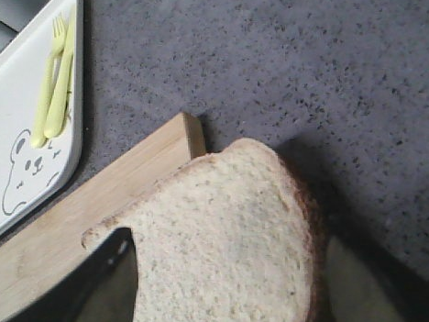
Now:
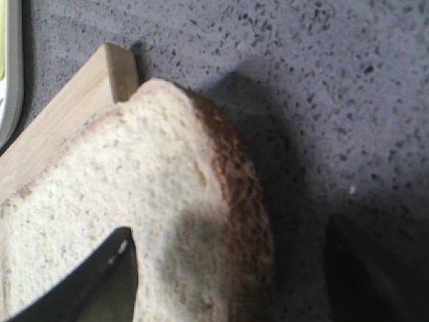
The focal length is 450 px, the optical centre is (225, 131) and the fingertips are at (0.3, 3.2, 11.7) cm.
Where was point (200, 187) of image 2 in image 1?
[284, 212]
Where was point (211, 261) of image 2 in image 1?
[294, 262]
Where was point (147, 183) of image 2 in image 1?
[237, 211]
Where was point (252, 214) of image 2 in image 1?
[322, 231]
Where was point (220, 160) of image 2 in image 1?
[300, 193]
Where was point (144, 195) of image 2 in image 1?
[234, 219]
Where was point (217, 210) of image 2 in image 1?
[300, 226]
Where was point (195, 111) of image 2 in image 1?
[280, 160]
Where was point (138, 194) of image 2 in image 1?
[229, 219]
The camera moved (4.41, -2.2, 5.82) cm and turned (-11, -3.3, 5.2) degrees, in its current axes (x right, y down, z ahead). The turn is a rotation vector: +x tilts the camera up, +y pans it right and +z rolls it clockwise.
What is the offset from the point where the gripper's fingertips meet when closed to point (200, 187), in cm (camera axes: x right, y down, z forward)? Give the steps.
Same point in image 1: (284, 212)
Lens distortion: small
Corrected for the turn = (284, 212) rotated by (11, 3.3, -5.2) degrees = (313, 118)
Disparity in x = 313 - 200 = 113 px
Pixels from centre = 313 - 225 = 88 px
Depth = (focal length · move right - pixels from centre · move ahead) / disparity = (450 · 4.41 - 88 · 5.82) / 113 = (1984.5 - 512.16) / 113 = 1472.34 / 113 = 13.0 cm
Right of the camera = (x - centre x) · depth / focal length = (200 - 225) · 13.0 / 450 = -0.7 cm
Down from the camera = (y - centre y) · depth / focal length = (187 - 131) · 13.0 / 450 = 1.6 cm
From the fingertips = (right, down, depth) - fingertips = (-0.7, 1.6, 13.0) - (0.3, 3.2, 11.7) = (-1.0, -1.6, 1.3) cm
If I closed now, would that point be between the fingertips? no
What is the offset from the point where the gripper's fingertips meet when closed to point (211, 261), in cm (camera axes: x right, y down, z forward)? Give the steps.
Same point in image 1: (294, 262)
Lens distortion: small
Corrected for the turn = (294, 262) rotated by (11, 3.3, -5.2) degrees = (325, 166)
Disparity in x = 325 - 211 = 114 px
Pixels from centre = 325 - 225 = 100 px
Depth = (focal length · move right - pixels from centre · move ahead) / disparity = (450 · 4.41 - 100 · 5.82) / 114 = (1984.5 - 582) / 114 = 1402.5 / 114 = 12.3 cm
Right of the camera = (x - centre x) · depth / focal length = (211 - 225) · 12.3 / 450 = -0.4 cm
Down from the camera = (y - centre y) · depth / focal length = (261 - 131) · 12.3 / 450 = 3.6 cm
From the fingertips = (right, down, depth) - fingertips = (-0.4, 3.6, 12.3) - (0.3, 3.2, 11.7) = (-0.7, 0.4, 0.6) cm
If I closed now, would that point be between the fingertips? yes
